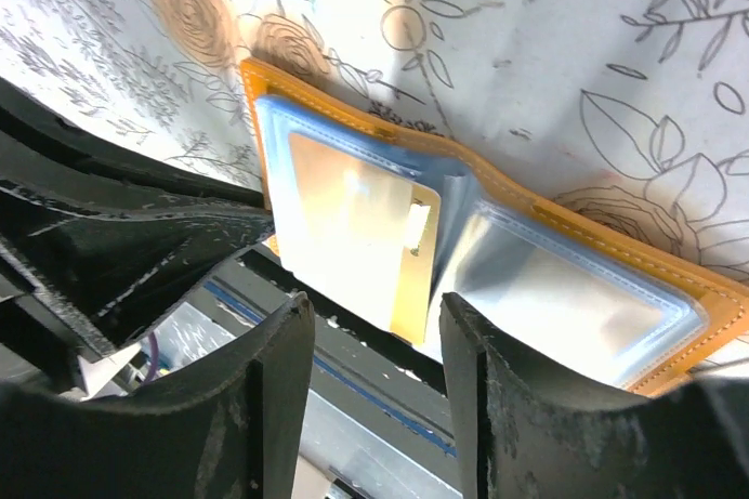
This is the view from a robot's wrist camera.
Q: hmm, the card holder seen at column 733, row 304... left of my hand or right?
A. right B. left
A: A
